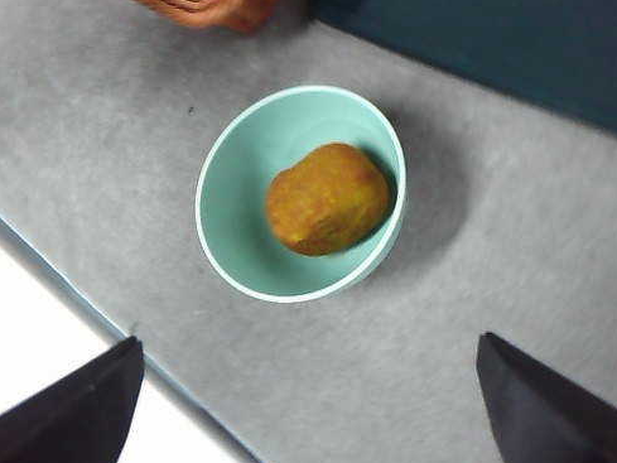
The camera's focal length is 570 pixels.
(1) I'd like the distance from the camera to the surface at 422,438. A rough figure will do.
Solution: 0.30 m.
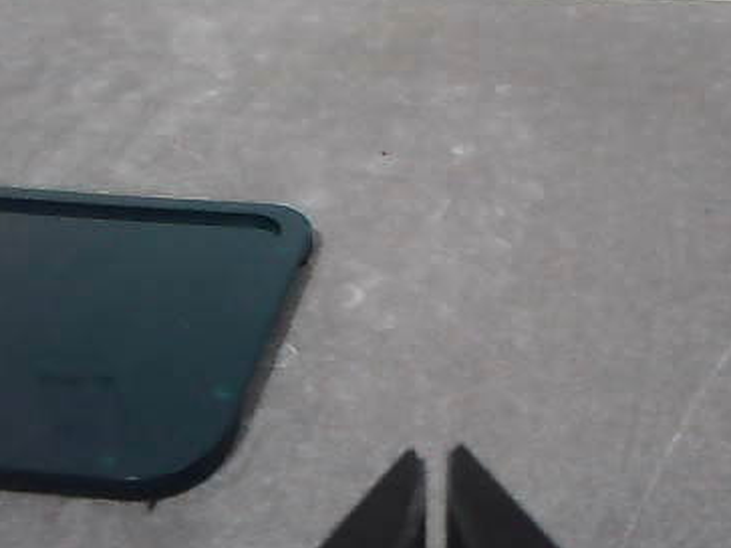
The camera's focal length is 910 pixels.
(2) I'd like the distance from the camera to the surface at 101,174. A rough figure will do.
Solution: 0.44 m.
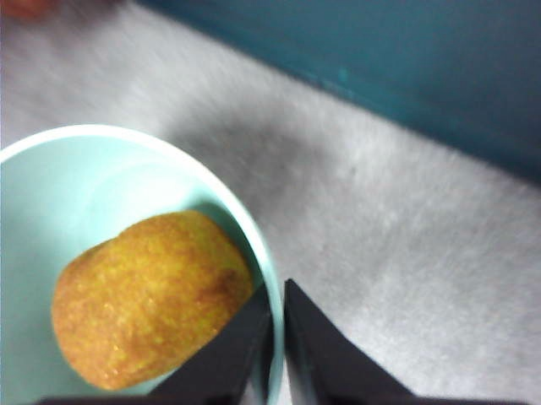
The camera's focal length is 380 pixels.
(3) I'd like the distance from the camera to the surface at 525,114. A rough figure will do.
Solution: 0.15 m.
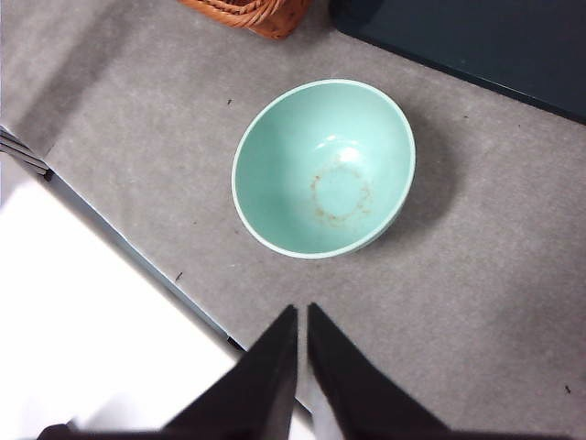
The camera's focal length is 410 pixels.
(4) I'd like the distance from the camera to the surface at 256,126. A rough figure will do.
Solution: 0.28 m.
